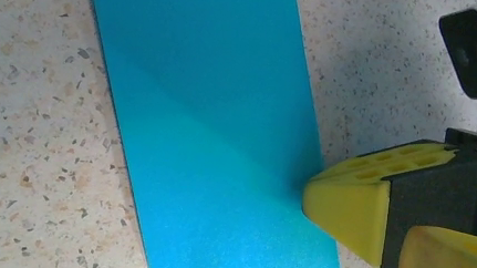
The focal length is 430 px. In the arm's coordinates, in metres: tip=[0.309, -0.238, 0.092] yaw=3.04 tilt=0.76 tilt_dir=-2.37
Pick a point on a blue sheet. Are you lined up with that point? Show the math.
Blue sheet: at (204, 49)
Spot straight below the gripper: (74, 196)
Error right in the image ≈ 0.056 m
Error up in the image ≈ 0.061 m
Image right, in the arm's axes = (cos(yaw), sin(yaw)) = (cos(3.04), sin(3.04)) = (-0.995, 0.101)
Image up, in the arm's axes = (-sin(yaw), cos(yaw)) = (-0.101, -0.995)
Move = error right × image right + error up × image up = 0.056 × (-0.995, 0.101) + 0.061 × (-0.101, -0.995) = (-0.062, -0.055) m
New position = tip + move = (0.309, -0.238) + (-0.062, -0.055) = (0.247, -0.293) m
Length of the move = √((-0.062)² + (-0.055)²) = 0.083 m
Lined up (within 0.02 m)? 0.083 ≥ 0.02, so no
